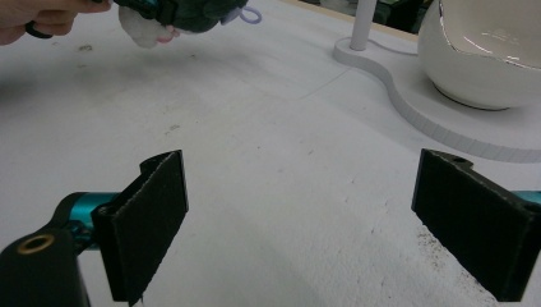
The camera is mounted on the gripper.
The plush toy at (192, 13) and the surface at (485, 269): which one is nearer to the camera? Tell me briefly. Answer: The surface at (485, 269) is nearer the lens.
What depth would a depth sensor at the camera report for the surface at (60, 196), in centimeters? Tell me briefly. Answer: Approximately 20.1 centimetres.
Give me the direct distance from the bowl at (490, 44) to the surface at (485, 269). I need it in centimeters. Tell me briefly. Answer: My estimate is 29.9 centimetres.
Estimate the distance between the camera and the surface at (305, 210). I need it in centimeters. Tell me briefly. Answer: About 19.2 centimetres from the camera.
Give the depth of the surface at (129, 278) relative to the camera. I need it in centimeters. Tell me briefly. Answer: The surface at (129, 278) sits about 6.5 centimetres away.
